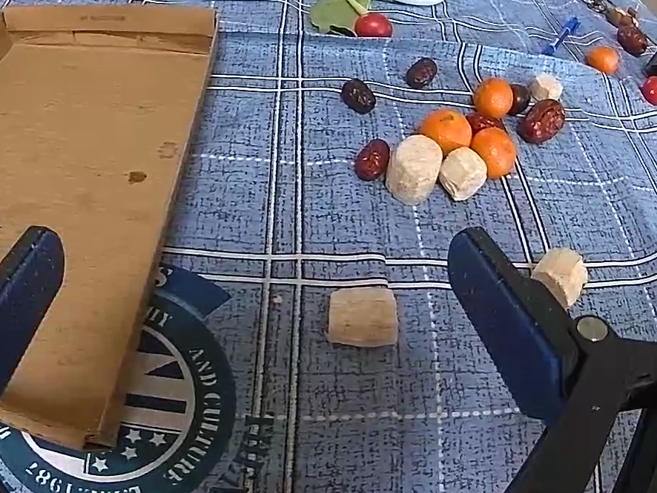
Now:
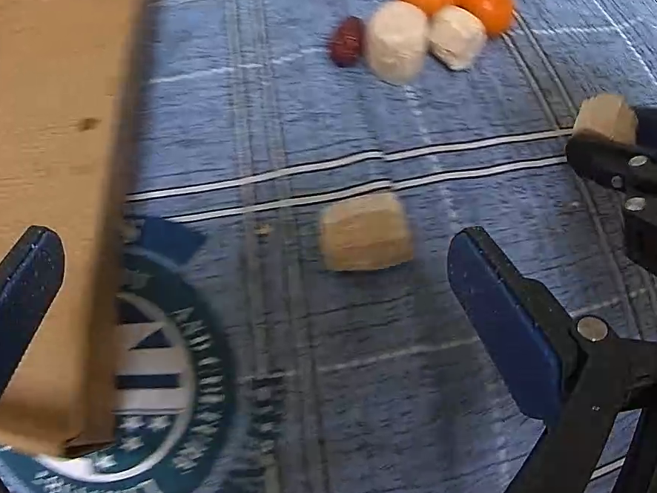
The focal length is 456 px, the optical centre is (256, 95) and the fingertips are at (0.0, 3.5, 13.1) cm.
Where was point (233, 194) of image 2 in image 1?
[255, 265]
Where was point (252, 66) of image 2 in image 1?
[287, 162]
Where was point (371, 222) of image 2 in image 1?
[367, 308]
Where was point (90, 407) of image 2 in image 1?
[112, 412]
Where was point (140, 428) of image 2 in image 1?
[141, 440]
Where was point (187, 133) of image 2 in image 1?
[223, 206]
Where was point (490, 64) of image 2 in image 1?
[486, 201]
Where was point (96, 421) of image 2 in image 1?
[109, 427]
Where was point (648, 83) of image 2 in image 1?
[617, 235]
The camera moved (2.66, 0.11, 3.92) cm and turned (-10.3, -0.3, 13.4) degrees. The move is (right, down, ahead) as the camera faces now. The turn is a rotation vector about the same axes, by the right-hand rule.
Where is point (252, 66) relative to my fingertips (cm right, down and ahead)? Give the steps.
Same point in image 1: (287, 162)
Lens distortion: small
Corrected for the turn = (287, 162) rotated by (10.3, 0.3, -13.4) degrees = (294, 71)
Shift in x = 294 - 252 = 42 px
Pixels from centre = 294 - 256 = 38 px
Depth = (focal length * move right - pixels from centre * move ahead) / shift = (456 * 2.66 - 38 * 3.92) / 42 = (1212.96 - 148.96) / 42 = 1064 / 42 = 25.3 cm
Right of the camera = (x - centre x) * depth / focal length = (252 - 256) * 25.3 / 456 = -0.2 cm
Down from the camera = (y - centre y) * depth / focal length = (66 - 95) * 25.3 / 456 = -1.6 cm
From the fingertips = (right, down, depth) - fingertips = (-0.2, -1.6, 25.3) - (0.0, 3.5, 13.1) = (-0.2, -5.1, 12.2) cm
Between the fingers? no
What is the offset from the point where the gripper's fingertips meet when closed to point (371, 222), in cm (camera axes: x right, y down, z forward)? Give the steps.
Same point in image 1: (367, 308)
Lens distortion: too large to triangulate
Estimated depth ≈ 15.3 cm
Right of the camera ≈ 4.0 cm
Down from the camera ≈ 4.5 cm
From the fingertips = (right, down, depth) - fingertips = (4.0, 4.5, 15.3) - (0.0, 3.5, 13.1) = (4.0, 1.0, 2.2) cm
Between the fingers? no
